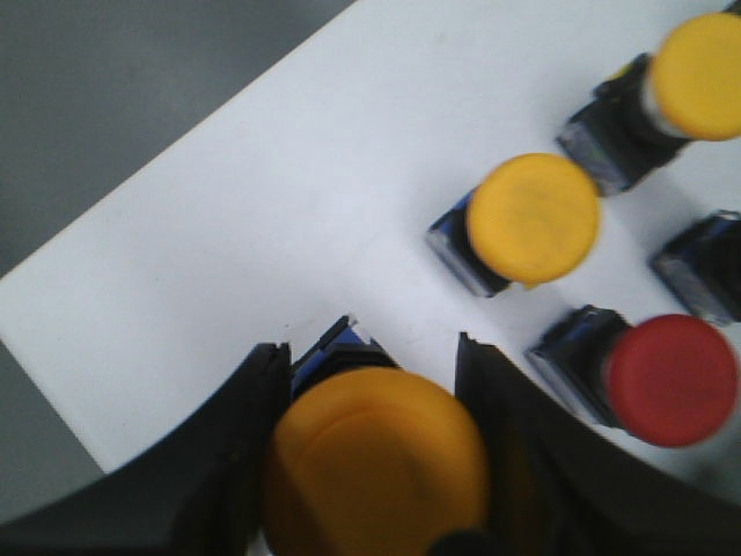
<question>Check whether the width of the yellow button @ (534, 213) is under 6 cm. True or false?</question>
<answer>True.</answer>
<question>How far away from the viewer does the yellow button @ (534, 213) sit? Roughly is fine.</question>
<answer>~16 cm.</answer>
